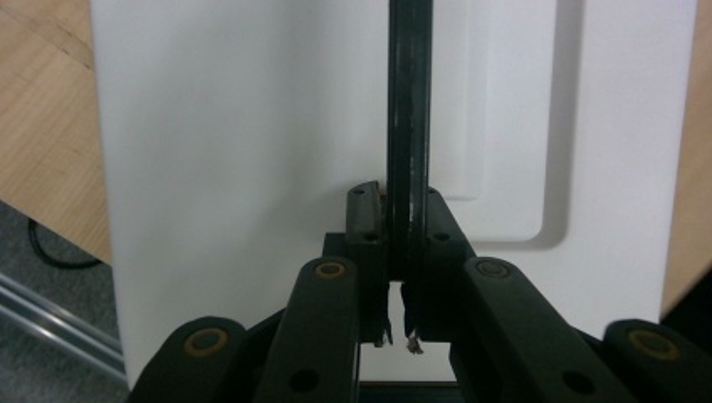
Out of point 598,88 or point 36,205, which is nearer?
point 598,88

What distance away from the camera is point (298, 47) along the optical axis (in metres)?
0.127

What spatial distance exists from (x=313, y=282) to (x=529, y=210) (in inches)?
4.73

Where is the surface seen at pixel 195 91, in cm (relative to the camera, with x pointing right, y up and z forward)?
(-5.8, 4.0, 13.0)

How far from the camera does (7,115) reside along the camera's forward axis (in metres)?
0.162

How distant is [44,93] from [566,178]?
22.8 cm

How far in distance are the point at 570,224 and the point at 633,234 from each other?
27 millimetres

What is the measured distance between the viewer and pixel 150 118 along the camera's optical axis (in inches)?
5.22

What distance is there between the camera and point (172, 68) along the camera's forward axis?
0.126m

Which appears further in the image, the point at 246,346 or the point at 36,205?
the point at 36,205

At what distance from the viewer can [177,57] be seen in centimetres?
12.5

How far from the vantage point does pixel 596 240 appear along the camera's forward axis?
15.3 cm

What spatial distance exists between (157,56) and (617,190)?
0.595 ft

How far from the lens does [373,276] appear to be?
0.259 feet

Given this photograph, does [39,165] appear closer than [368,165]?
No

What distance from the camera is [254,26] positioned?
12.3 cm

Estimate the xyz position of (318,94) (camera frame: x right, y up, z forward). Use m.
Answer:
(-0.014, 0.039, 0.133)
